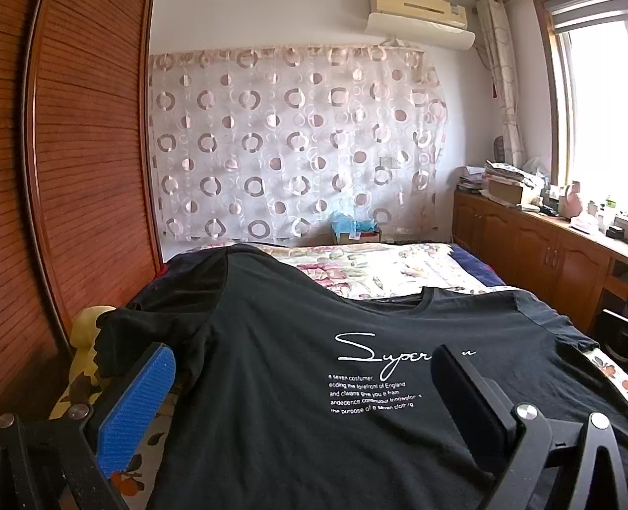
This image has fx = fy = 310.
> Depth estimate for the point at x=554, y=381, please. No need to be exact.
around 28 cm
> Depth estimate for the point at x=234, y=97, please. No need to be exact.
around 184 cm
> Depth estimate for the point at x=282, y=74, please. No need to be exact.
around 182 cm
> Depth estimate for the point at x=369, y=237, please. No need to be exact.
around 198 cm
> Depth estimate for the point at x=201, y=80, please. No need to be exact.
around 177 cm
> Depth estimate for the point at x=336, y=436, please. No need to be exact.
around 23 cm
